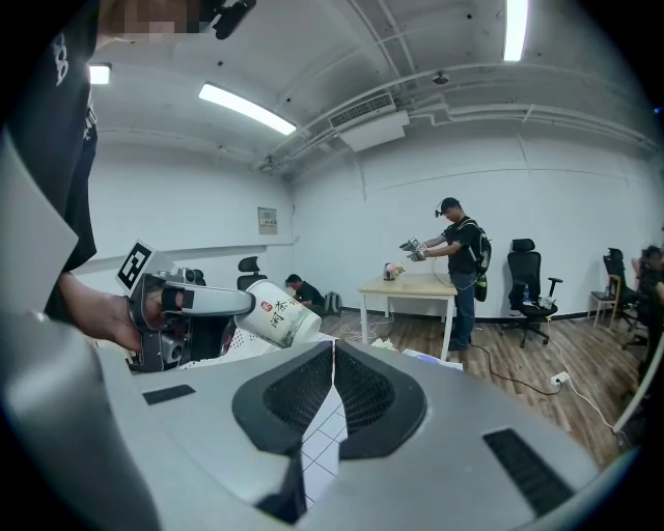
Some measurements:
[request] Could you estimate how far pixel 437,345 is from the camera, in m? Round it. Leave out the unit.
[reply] 1.5
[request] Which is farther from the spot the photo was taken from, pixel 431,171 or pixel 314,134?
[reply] pixel 314,134
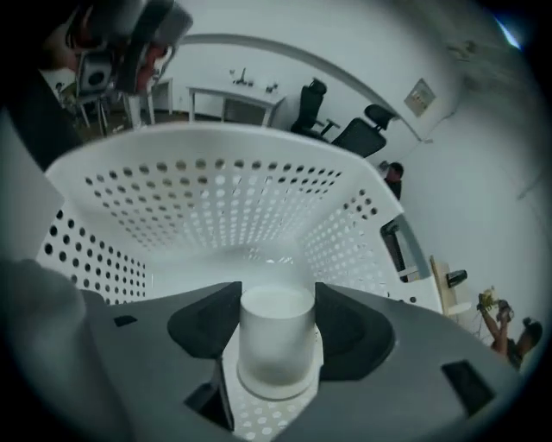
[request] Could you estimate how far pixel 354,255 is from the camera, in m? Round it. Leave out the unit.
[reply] 0.2
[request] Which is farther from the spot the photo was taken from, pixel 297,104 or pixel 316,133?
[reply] pixel 297,104
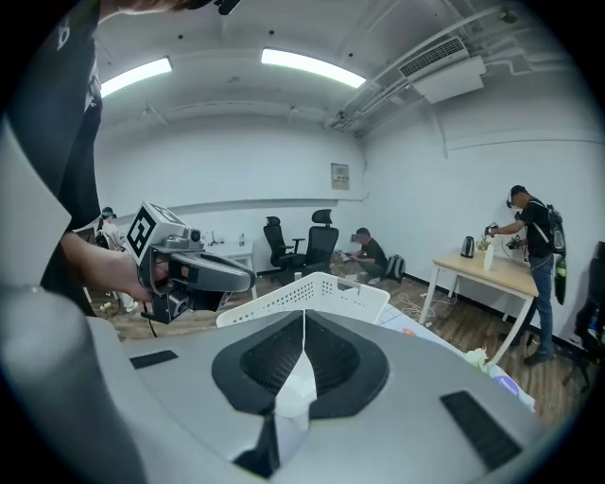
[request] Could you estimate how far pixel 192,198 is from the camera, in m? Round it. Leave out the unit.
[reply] 2.1
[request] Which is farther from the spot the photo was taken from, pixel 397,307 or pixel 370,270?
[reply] pixel 370,270
